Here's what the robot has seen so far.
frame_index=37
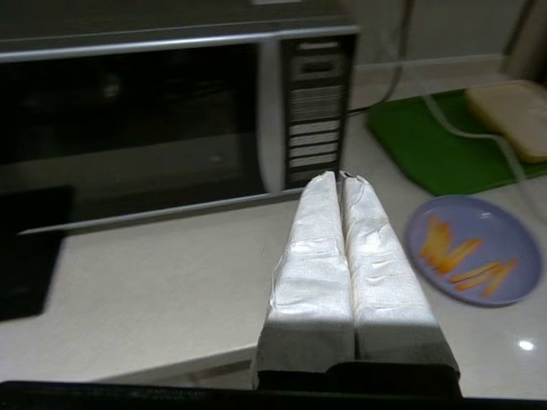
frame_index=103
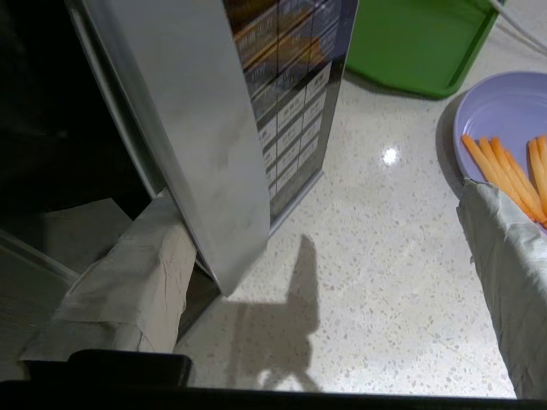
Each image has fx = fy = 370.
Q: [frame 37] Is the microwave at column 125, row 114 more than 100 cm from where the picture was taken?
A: no
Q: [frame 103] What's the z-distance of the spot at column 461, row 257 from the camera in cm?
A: I'd estimate 28.1 cm.
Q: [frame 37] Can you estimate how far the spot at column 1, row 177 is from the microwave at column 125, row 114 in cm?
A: Around 18.6 cm.
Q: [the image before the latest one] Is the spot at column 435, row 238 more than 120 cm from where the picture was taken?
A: no
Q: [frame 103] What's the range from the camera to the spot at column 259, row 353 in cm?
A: That's 25.4 cm.
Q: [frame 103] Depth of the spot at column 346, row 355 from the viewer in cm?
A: Roughly 25.2 cm from the viewpoint.
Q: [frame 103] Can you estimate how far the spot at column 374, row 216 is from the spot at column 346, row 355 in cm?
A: Around 11.1 cm, point to point.
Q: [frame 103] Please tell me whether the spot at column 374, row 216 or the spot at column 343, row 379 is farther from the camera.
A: I'd go with the spot at column 374, row 216.
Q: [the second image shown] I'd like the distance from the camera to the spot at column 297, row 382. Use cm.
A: Approximately 24.6 cm.
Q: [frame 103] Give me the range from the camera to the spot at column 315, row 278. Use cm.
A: I'd say 27.5 cm.
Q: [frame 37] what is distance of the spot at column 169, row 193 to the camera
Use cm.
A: Roughly 56.0 cm.
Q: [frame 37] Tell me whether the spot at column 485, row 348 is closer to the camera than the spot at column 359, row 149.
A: yes
